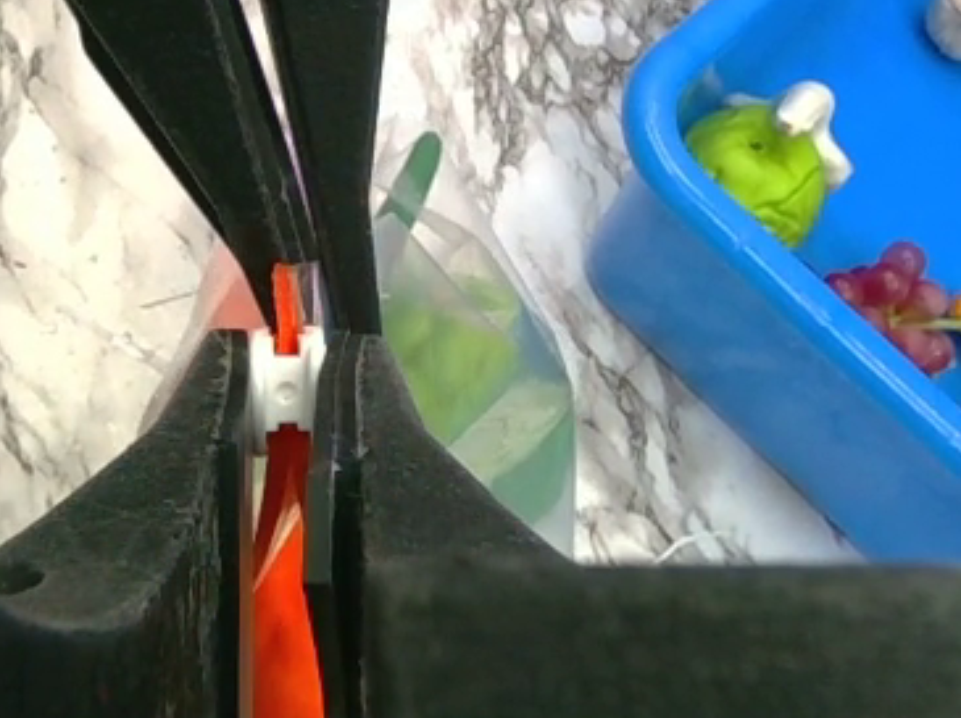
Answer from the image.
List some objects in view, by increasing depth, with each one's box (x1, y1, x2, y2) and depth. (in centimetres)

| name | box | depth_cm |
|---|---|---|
| green toy vegetable | [685, 82, 850, 247] | 45.0 |
| purple grape bunch | [824, 239, 958, 376] | 47.1 |

